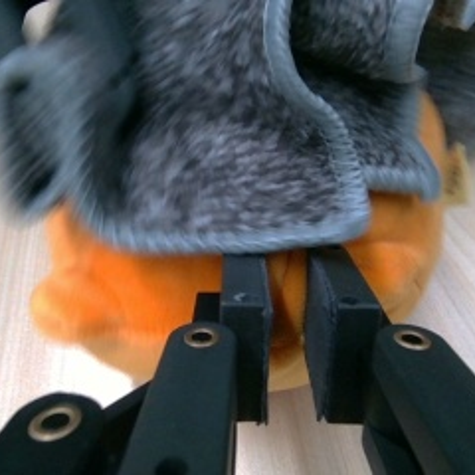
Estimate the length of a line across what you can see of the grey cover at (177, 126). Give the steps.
Physical size ≈ 9.2 cm
Endpoints: (2, 126), (416, 126)
Size in the image = 416 - 2 = 414 px
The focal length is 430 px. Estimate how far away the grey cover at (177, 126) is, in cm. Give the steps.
Distance from the camera = focal length * physical size / size in the image = 430 * 9.2 / 414 = 9.6 cm
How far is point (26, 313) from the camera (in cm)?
18.3
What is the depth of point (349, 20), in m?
0.09
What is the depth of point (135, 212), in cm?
8.5
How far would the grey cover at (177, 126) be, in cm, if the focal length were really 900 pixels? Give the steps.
Distance from the camera = focal length * physical size / size in the image = 900 * 9.2 / 414 = 20.0 cm
